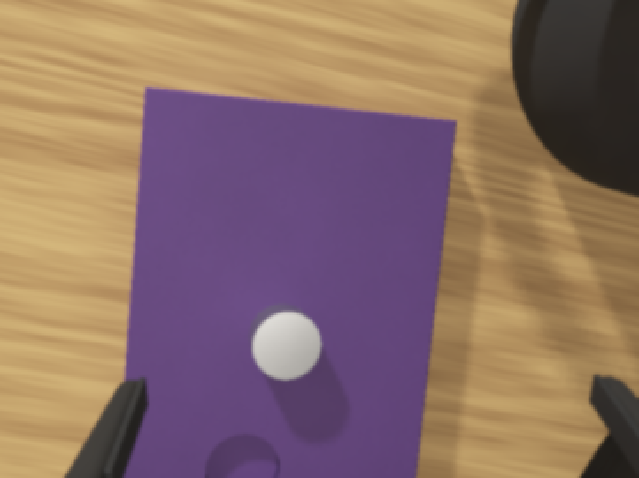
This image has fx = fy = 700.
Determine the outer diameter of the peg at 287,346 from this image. 14 mm
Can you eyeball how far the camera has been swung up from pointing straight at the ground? 14°
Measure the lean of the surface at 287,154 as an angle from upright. 90°
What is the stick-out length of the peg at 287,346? 8 mm
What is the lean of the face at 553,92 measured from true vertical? 5°
